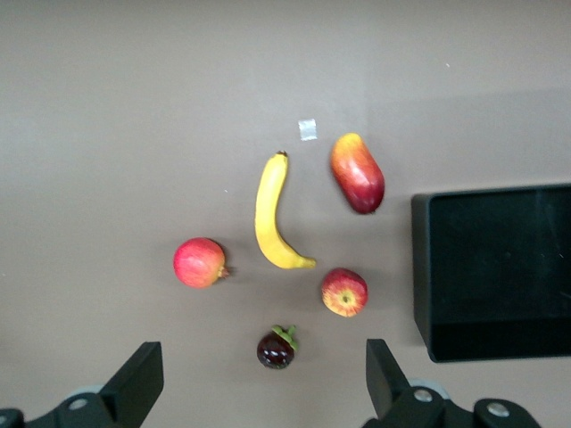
[request] Report fingertip-to-banana range. I need it in centimetres.
[reply] Distance from the claw tips to the banana is estimated at 37.1 centimeters.
[request] Which way to the apple near (x=343, y=289) from the tool tip, left or right?
[reply] For alignment with the apple near (x=343, y=289), the direction of travel is right.
[request] What's the forward offset of the apple near (x=343, y=289) from the fingertips along the tool axis, in centimetres?
[reply] Ignoring sideways offset, the apple near (x=343, y=289) is ahead of the fingertips along the tool axis by 34.3 centimeters.
